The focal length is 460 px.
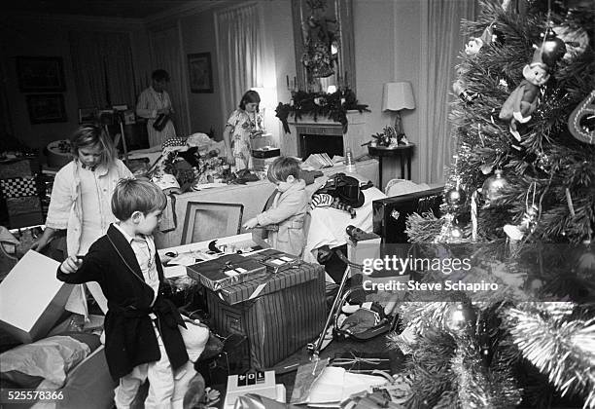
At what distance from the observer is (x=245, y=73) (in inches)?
290

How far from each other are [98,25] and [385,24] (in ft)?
20.2

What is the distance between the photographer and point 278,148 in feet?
21.0

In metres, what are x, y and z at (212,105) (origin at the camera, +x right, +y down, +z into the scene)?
(-1.54, -1.79, 8.31)

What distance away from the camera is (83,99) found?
340 inches

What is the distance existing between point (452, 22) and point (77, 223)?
3947 mm

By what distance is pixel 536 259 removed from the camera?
96 cm

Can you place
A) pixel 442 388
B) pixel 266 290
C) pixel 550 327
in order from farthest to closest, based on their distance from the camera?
1. pixel 266 290
2. pixel 442 388
3. pixel 550 327

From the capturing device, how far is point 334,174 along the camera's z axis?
12.5ft

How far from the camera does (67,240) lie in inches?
87.4

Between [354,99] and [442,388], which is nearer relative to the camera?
[442,388]

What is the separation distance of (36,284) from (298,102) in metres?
4.51

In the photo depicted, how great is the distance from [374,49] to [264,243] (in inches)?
134

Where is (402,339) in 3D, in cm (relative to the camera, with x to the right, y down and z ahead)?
(31, 39, 134)

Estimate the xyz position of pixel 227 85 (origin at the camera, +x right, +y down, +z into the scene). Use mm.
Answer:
(-1205, -2036, 7848)

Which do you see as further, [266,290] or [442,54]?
[442,54]

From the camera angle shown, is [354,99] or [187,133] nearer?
[354,99]

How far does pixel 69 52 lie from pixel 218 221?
22.9 feet

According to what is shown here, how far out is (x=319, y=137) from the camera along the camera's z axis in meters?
6.04

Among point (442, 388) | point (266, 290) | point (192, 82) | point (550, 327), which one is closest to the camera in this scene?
point (550, 327)

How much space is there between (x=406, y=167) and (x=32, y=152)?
4641mm

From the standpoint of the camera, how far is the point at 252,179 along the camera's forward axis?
3.85 m

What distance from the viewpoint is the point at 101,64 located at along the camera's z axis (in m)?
8.86
